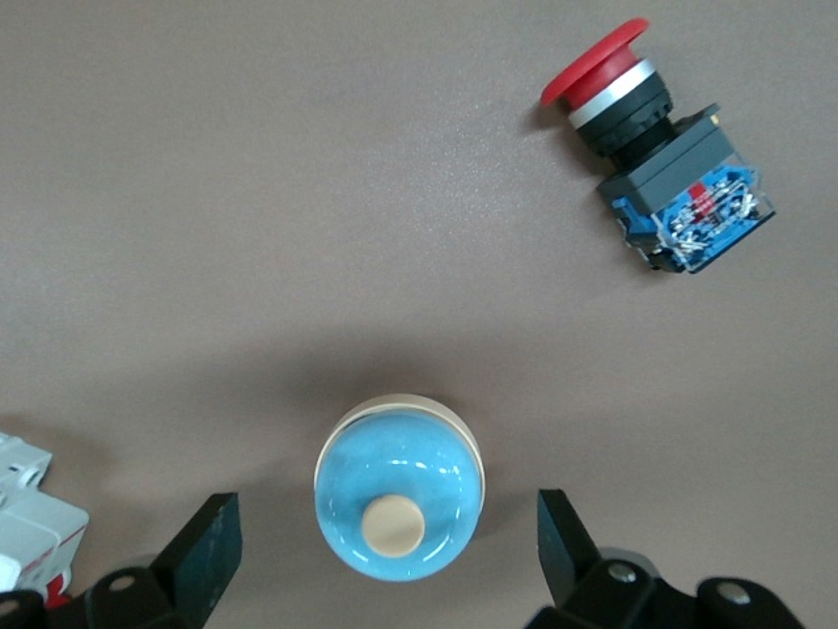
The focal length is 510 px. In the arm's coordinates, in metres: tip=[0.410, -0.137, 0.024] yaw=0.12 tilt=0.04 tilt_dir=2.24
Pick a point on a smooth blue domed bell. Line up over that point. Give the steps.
Smooth blue domed bell: at (400, 502)
Going straight down, the gripper lands at: (388, 501)
Gap right in the image ~ 0.003 m
Gap up in the image ~ 0.003 m
Image right, in the arm's axes = (cos(yaw), sin(yaw)) = (cos(0.12), sin(0.12)) = (0.993, 0.120)
Image up, in the arm's axes = (-sin(yaw), cos(yaw)) = (-0.120, 0.993)
Move = gap right * image right + gap up * image up = 0.003 * (0.993, 0.120) + 0.003 * (-0.120, 0.993) = (0.003, 0.003) m
New position = tip + move = (0.410, -0.137) + (0.003, 0.003) = (0.413, -0.134) m
Distance to move = sqrt(0.003**2 + 0.003**2) = 0.004 m
Lined up before moving (within 0.02 m)? 0.004 < 0.02, so yes
